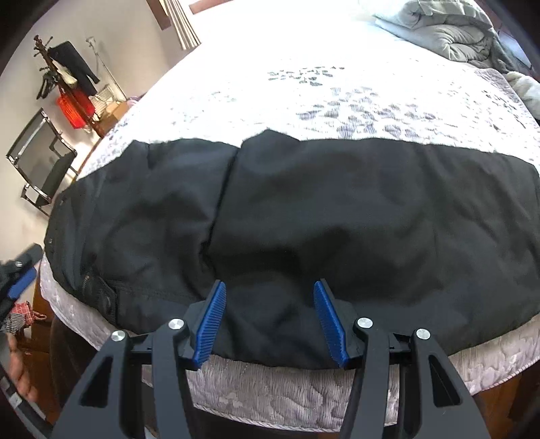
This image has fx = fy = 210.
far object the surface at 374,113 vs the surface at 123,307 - the surface at 374,113
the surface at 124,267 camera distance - 6.6 inches
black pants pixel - 304,216
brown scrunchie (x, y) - not in view
